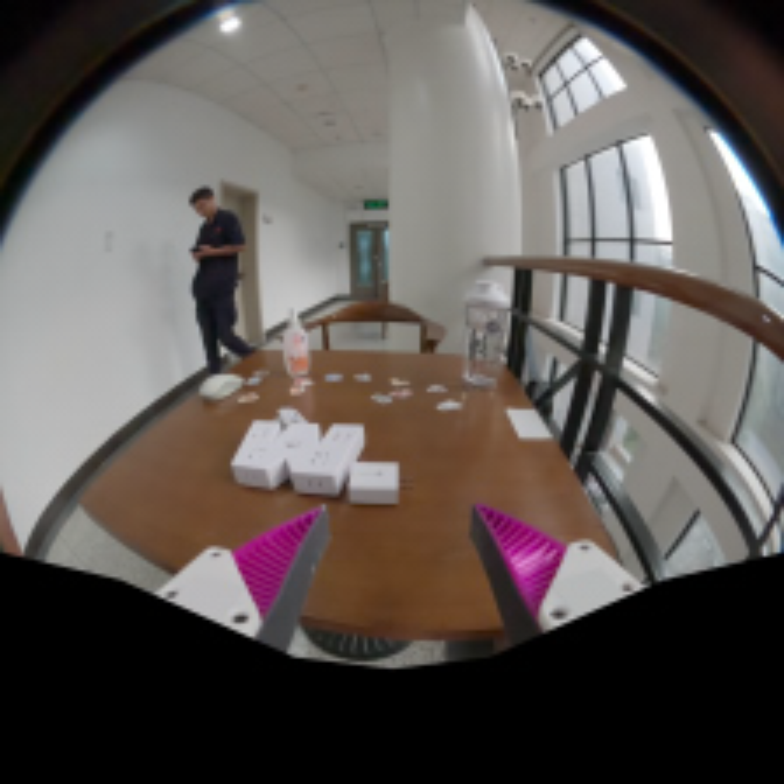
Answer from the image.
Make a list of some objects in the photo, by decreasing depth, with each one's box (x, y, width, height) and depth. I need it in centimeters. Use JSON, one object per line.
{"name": "wooden chair", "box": [304, 301, 140, 53], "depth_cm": 131.9}
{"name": "clear plastic bottle", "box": [284, 308, 28, 74], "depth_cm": 61.5}
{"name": "white computer mouse", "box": [200, 374, 45, 25], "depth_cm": 53.4}
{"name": "white paper card", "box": [508, 410, 45, 31], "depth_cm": 47.2}
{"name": "small white box", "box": [231, 424, 91, 66], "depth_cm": 32.4}
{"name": "small white box", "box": [350, 462, 49, 42], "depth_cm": 31.3}
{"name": "small white box", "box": [287, 424, 77, 73], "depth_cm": 31.2}

